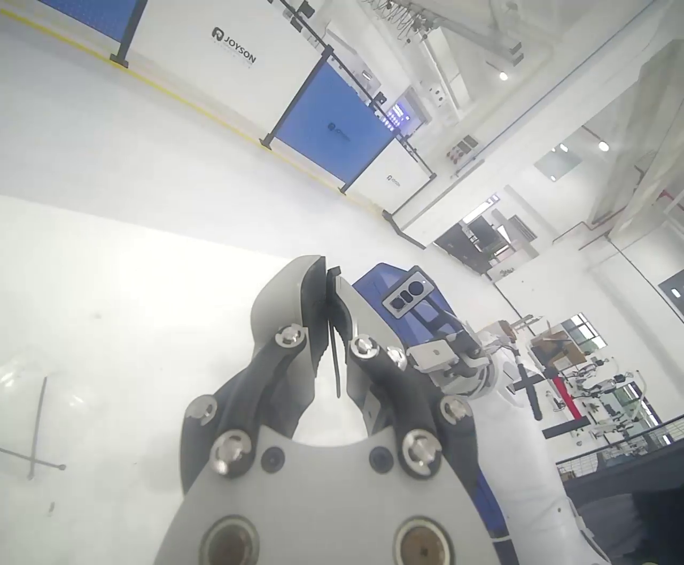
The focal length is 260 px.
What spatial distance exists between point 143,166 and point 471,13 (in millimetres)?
5277

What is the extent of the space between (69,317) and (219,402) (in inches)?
14.56

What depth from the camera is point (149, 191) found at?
145.4cm

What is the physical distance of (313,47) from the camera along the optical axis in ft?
7.84

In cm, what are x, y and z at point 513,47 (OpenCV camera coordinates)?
(271.9, -352.6, 349.4)

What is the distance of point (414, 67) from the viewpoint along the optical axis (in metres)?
4.15

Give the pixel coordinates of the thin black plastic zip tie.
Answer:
[334,342]

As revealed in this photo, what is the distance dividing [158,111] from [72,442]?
8.504ft

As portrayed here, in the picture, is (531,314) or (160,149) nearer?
(160,149)

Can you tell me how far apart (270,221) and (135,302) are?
1870 millimetres

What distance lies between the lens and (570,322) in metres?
5.34

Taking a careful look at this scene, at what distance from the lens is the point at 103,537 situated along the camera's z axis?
0.21 m

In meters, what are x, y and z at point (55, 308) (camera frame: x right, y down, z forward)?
(-0.342, 0.032, 0.293)

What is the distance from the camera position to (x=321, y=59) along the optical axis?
248.8cm

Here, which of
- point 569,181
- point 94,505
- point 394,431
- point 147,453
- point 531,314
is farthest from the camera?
point 531,314

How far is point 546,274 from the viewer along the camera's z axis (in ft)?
18.41

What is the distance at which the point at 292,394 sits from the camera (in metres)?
0.09

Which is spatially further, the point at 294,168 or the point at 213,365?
the point at 294,168
